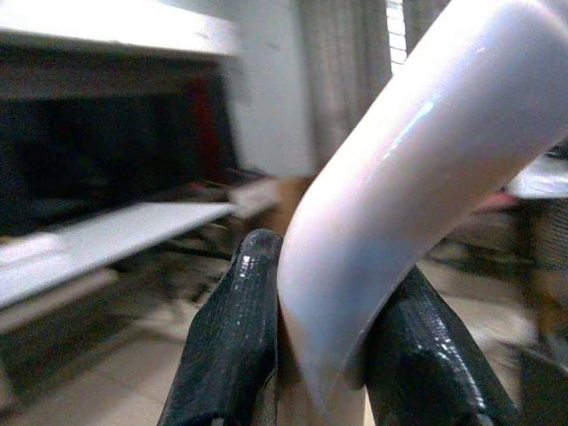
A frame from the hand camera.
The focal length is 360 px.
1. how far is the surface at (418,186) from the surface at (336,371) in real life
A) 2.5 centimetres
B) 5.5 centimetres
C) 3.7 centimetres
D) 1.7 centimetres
C
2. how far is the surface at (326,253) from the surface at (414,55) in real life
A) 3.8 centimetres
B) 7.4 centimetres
A
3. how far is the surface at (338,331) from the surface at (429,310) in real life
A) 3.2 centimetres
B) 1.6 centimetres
B
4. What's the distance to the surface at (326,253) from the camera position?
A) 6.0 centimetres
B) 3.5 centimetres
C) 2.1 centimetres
A
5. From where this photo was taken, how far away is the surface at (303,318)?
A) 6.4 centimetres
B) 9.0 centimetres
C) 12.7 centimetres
A
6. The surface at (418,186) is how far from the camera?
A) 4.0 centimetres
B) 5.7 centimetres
B
